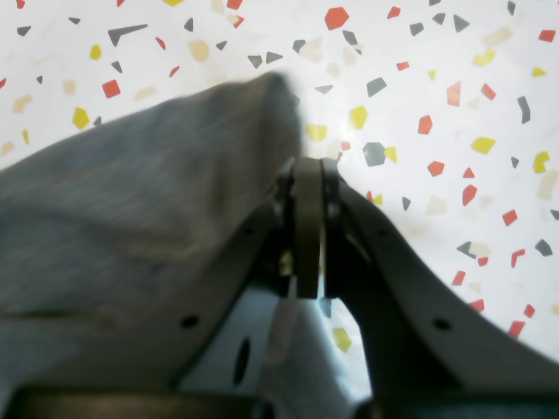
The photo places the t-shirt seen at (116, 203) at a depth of 19 cm.
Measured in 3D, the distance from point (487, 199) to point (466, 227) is 2 cm.
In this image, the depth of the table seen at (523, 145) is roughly 17 cm.
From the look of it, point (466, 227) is 17 cm from the camera.
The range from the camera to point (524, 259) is 17 cm.
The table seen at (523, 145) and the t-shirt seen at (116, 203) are 23 cm apart.
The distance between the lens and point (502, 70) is 17 cm.
